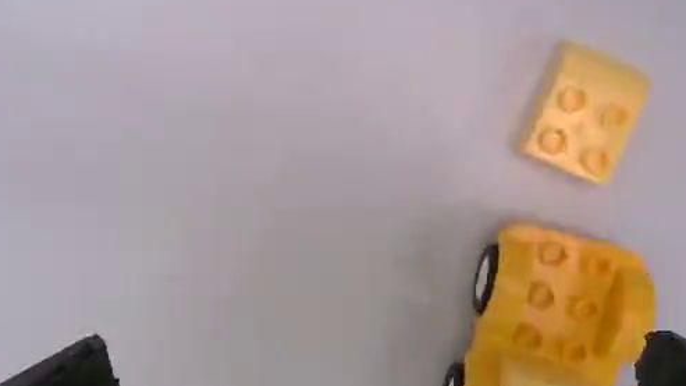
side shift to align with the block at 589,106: Right by 7.5 cm.
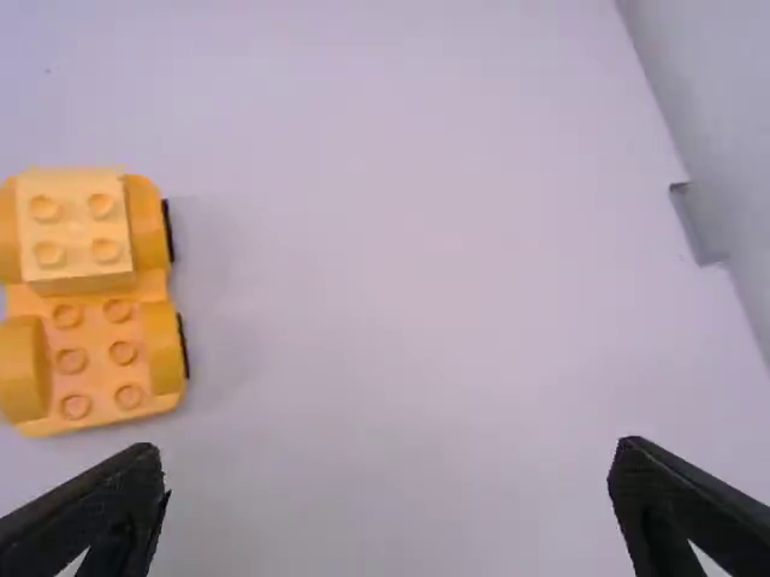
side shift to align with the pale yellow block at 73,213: Left by 10.6 cm.
